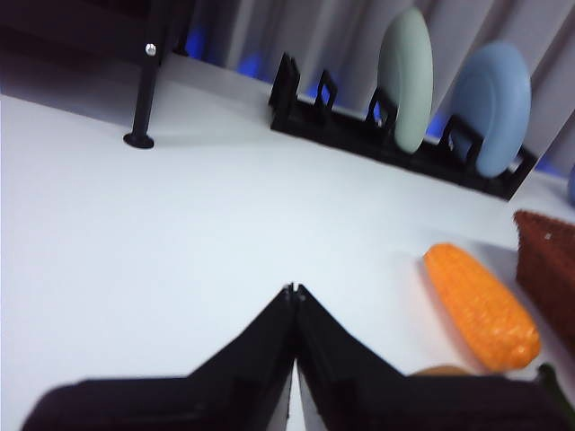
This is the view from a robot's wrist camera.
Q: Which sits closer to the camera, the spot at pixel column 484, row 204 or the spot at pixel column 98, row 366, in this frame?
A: the spot at pixel column 98, row 366
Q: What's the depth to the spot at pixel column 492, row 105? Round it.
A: Depth: 0.58 m.
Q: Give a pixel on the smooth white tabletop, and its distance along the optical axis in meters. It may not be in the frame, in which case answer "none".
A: column 180, row 233, 0.32 m
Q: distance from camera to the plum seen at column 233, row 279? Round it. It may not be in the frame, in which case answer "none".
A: none
